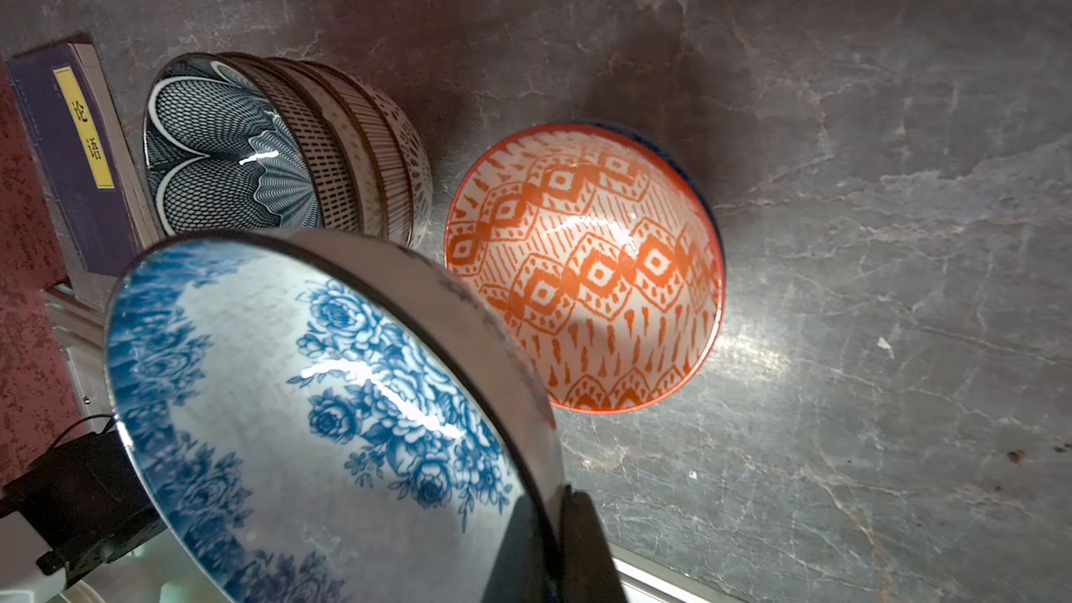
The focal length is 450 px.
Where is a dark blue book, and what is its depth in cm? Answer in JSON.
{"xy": [79, 153], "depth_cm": 39.0}
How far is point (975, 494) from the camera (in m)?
0.217
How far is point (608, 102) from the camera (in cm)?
22.5
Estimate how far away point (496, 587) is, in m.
0.069
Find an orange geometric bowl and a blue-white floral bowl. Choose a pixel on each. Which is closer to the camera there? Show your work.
Orange geometric bowl: pixel (588, 271), depth ≈ 23.1 cm
Blue-white floral bowl: pixel (306, 427), depth ≈ 13.9 cm
Depths: 13.9 < 23.1
Closer to the camera: blue-white floral bowl
